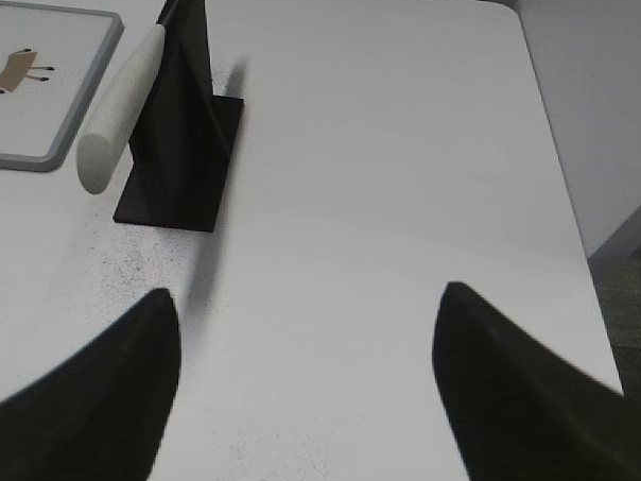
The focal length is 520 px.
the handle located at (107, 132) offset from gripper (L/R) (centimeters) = left: 9.8
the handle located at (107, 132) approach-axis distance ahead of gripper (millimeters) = 157
